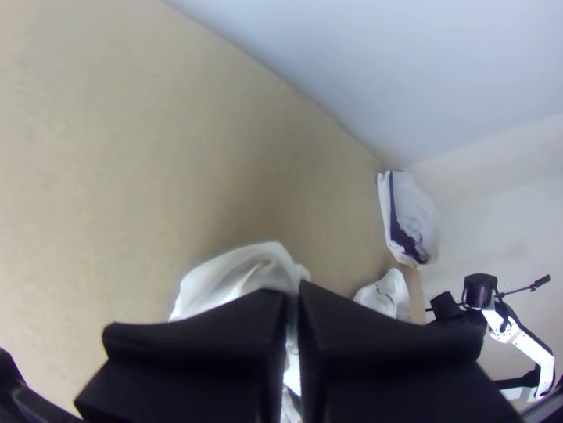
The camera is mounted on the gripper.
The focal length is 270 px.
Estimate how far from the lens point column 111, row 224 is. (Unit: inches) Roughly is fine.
7
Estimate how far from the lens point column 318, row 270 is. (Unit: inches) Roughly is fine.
14
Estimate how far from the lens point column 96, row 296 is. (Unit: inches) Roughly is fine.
6
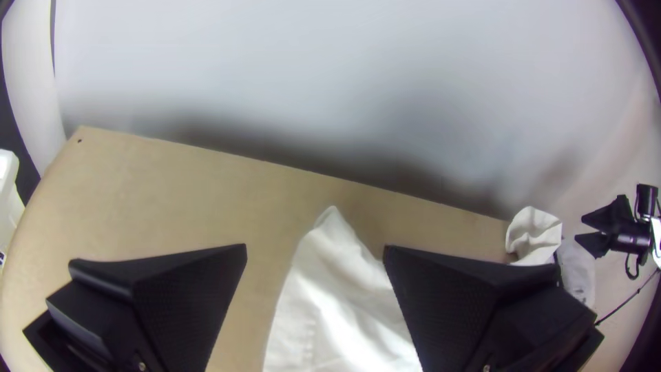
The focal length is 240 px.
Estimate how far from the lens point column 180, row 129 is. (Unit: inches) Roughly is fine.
17
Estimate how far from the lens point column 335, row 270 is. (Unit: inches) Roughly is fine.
8
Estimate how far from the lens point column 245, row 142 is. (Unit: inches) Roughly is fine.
19
